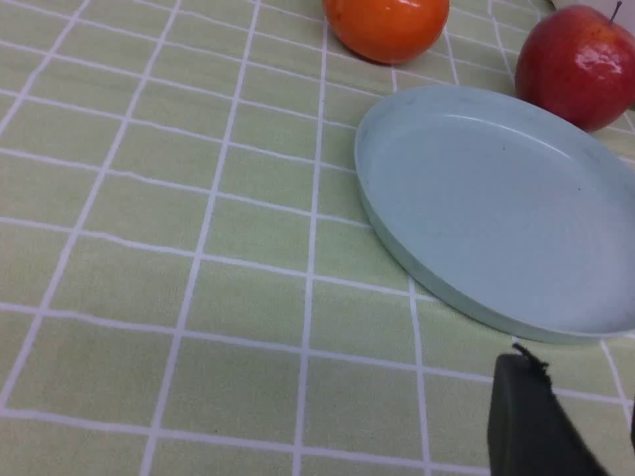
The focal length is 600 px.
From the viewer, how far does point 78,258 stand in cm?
23.5

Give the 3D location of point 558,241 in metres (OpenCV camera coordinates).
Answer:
(0.129, 0.002, 0.312)

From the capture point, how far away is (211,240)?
0.258 m

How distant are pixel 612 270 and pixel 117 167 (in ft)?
0.824

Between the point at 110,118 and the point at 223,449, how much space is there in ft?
0.568

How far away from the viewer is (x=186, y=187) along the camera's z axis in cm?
27.6

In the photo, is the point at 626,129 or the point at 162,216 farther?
the point at 626,129

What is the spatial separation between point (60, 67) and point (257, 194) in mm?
122

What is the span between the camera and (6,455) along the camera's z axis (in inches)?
7.15

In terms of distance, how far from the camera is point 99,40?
0.336m

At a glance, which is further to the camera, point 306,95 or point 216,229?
point 306,95

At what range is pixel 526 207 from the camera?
0.325 metres

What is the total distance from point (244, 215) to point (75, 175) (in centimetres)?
7.3

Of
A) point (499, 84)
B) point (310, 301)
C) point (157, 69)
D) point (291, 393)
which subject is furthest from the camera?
point (499, 84)

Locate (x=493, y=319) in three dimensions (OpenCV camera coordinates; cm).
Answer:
(7.6, 3.6, 25.5)

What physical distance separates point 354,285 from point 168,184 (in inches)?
3.75

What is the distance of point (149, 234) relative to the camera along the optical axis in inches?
9.92

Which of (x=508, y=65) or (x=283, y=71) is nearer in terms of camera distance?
(x=283, y=71)

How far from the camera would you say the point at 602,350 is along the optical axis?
0.272 metres

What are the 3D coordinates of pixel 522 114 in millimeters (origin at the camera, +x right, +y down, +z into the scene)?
(131, -79, 375)

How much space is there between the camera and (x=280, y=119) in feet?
1.088

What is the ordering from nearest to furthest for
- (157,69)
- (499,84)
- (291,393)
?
(291,393) < (157,69) < (499,84)

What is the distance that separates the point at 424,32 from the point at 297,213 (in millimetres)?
171
